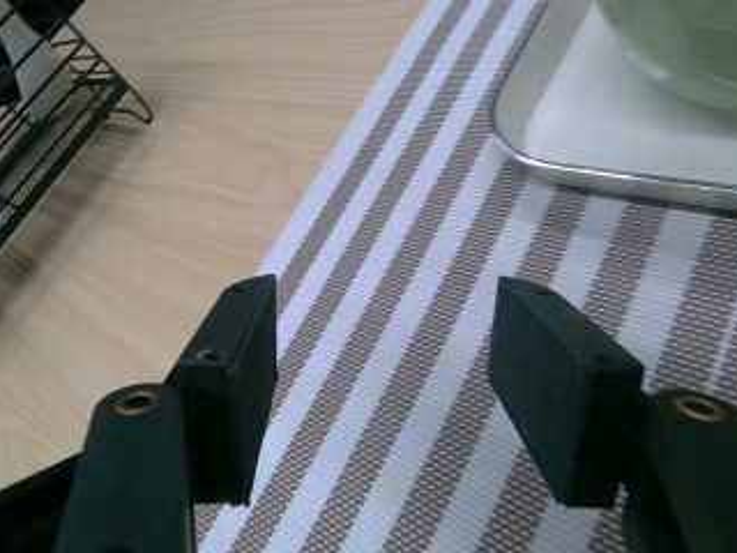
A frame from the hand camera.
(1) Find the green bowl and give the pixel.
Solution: (722, 58)
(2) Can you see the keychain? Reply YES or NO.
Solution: NO.
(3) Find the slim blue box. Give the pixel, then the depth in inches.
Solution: No slim blue box in view.
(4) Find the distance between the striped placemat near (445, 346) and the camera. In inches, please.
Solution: 6.5 inches.
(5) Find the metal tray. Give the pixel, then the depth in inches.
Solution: (597, 139), 7.0 inches
